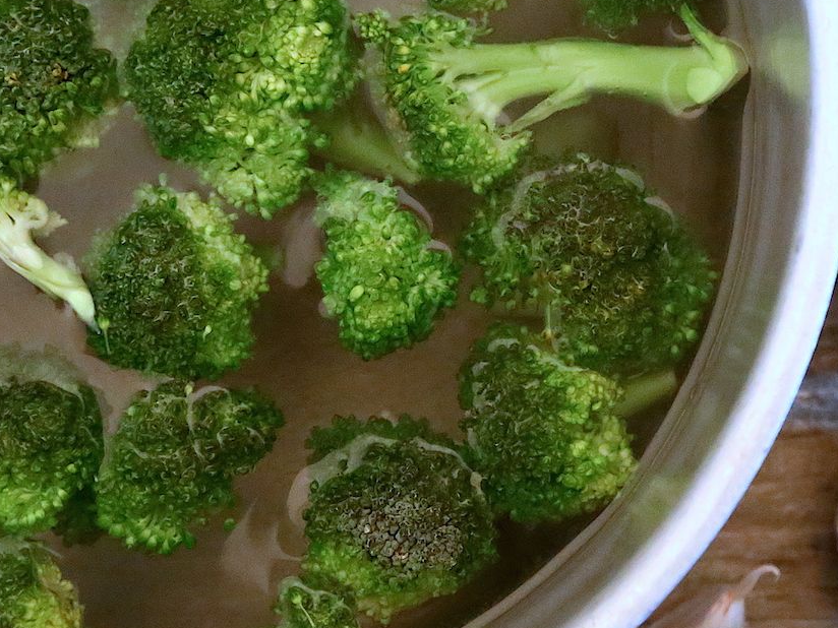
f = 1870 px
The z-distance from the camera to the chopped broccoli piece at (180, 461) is 34 centimetres.
